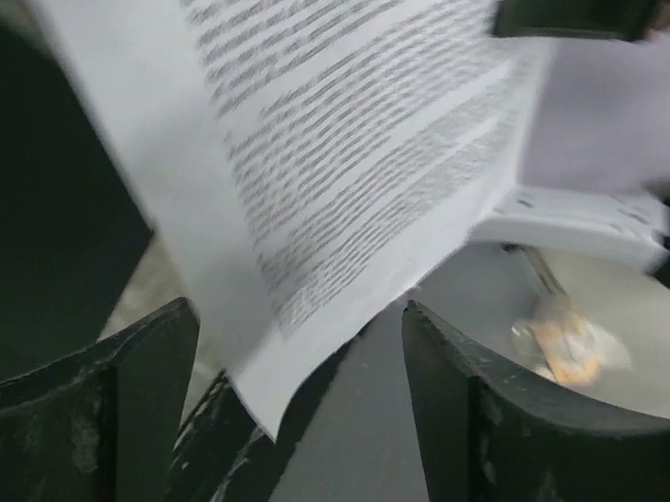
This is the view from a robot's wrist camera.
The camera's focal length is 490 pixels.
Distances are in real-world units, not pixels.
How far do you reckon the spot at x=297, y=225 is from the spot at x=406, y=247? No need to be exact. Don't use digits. eight centimetres
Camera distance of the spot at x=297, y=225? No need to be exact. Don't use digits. seventeen centimetres
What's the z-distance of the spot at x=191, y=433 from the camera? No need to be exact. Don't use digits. forty-four centimetres
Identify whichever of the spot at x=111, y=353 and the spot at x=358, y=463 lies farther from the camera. the spot at x=358, y=463
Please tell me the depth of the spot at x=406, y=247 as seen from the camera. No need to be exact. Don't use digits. twenty-four centimetres
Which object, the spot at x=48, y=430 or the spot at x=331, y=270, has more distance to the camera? the spot at x=331, y=270
